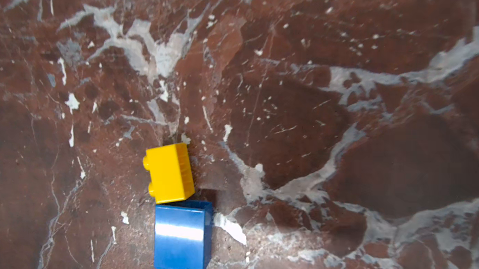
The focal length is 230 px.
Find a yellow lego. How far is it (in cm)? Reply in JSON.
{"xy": [166, 162], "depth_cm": 13.8}
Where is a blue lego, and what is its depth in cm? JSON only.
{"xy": [182, 232], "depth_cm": 14.1}
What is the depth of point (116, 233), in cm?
16.4
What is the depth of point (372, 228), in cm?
14.4
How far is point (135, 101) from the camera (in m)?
0.15
